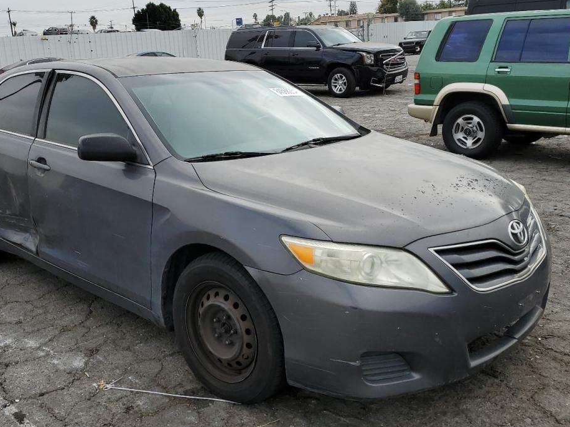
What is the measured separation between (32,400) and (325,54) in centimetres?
1532

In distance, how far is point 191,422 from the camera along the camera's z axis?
9.27ft

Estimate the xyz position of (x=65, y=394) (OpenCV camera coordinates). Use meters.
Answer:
(-1.12, 0.93, 3.07)

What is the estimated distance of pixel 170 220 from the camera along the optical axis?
2.98 m

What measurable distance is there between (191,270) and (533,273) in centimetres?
158

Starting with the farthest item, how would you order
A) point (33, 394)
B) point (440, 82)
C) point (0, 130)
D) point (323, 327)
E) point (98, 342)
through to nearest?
point (440, 82), point (0, 130), point (98, 342), point (33, 394), point (323, 327)

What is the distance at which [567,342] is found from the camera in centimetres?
351

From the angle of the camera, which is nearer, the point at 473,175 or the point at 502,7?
the point at 473,175

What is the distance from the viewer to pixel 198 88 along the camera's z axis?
3.73 m

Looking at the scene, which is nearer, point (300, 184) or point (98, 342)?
point (300, 184)

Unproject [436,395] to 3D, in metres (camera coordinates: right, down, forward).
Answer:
(0.73, 0.88, 3.01)

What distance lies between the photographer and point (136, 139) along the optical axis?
328cm

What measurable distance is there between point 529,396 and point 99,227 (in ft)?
7.78

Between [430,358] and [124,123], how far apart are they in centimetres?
202

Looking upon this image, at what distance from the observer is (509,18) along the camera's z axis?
8283 mm

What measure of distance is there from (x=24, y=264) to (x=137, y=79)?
221cm

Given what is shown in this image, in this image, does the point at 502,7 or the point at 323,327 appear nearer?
the point at 323,327

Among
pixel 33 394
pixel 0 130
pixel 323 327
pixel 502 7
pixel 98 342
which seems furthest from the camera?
pixel 502 7

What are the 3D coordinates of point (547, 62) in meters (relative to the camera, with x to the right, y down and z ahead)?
(3.23, -1.86, 7.87)

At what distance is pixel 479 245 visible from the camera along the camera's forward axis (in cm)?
268

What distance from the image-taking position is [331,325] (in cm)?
246

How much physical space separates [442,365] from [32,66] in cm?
347

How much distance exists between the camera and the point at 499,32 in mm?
8327
